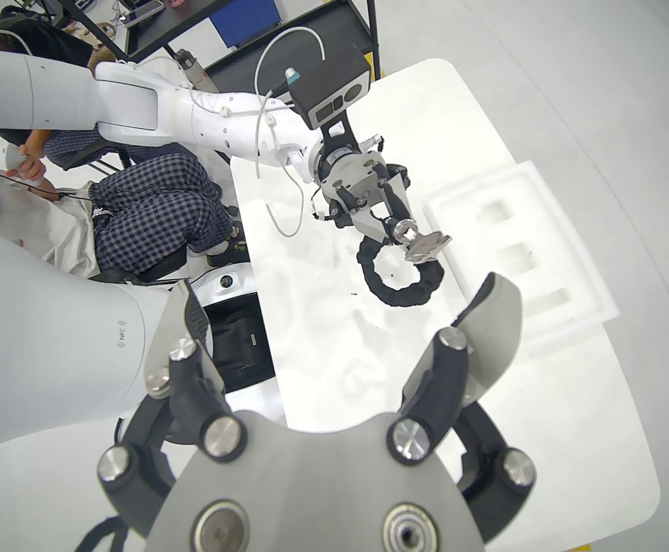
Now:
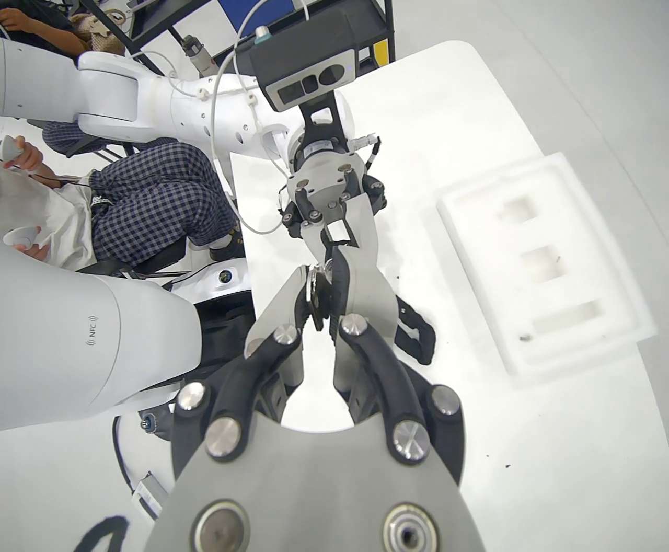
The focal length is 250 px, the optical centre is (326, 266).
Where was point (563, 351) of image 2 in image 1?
[537, 333]
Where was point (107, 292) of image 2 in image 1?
[130, 299]
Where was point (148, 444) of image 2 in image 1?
hidden
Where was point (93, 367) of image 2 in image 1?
[123, 367]
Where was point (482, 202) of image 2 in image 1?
[463, 206]
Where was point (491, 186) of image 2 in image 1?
[470, 192]
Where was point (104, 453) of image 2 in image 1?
hidden
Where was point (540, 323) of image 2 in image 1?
hidden
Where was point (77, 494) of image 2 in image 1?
[80, 506]
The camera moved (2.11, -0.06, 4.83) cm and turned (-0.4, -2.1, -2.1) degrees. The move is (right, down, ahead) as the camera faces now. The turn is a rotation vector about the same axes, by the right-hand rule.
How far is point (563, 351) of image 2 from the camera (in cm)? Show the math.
In image 1: (537, 333)
Lens distortion: too large to triangulate
Depth by eye ≈ 32.6 cm
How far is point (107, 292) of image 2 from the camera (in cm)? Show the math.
In image 1: (130, 299)
Lens distortion: too large to triangulate
Depth by eye ≈ 36.0 cm
